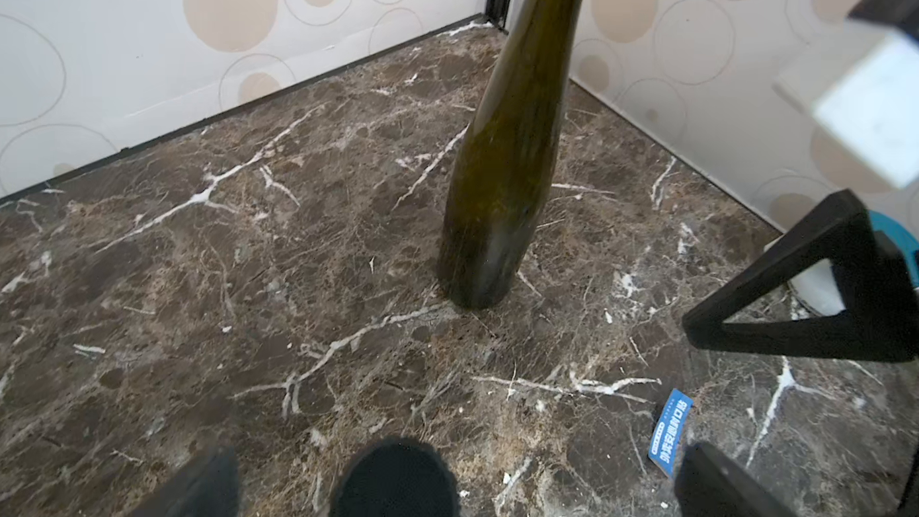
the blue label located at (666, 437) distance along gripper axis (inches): 7.5
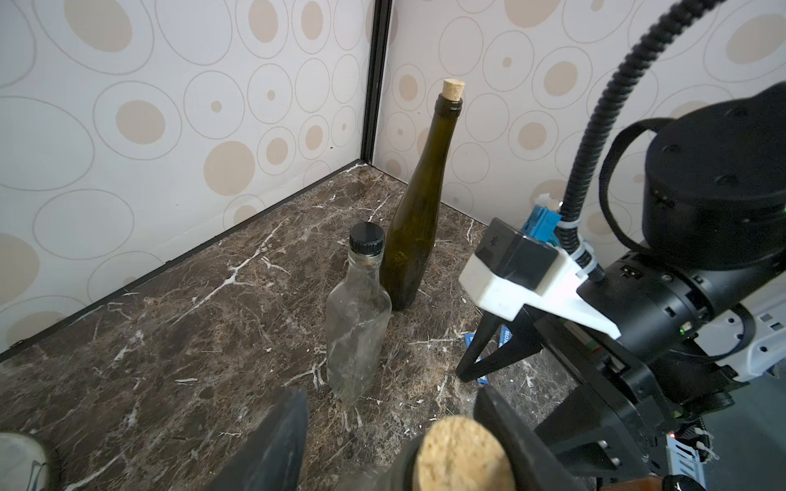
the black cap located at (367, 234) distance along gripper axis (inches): 5.3
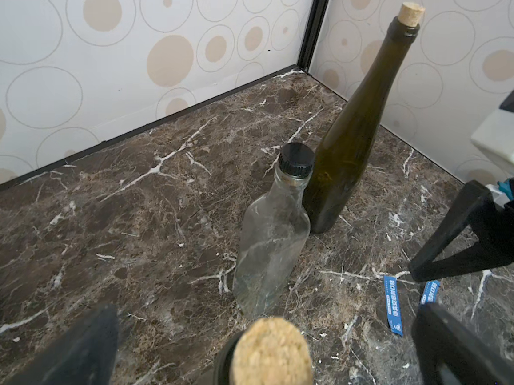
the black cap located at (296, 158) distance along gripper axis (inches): 5.5
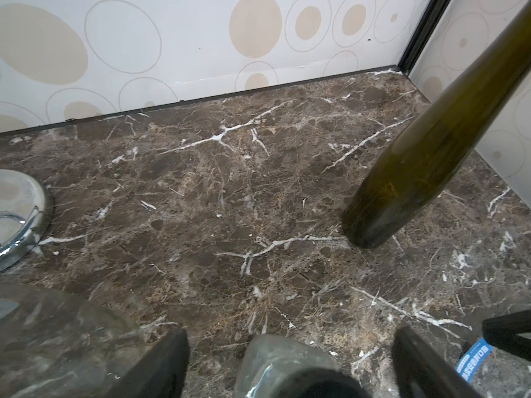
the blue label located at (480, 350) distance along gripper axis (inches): 5.5
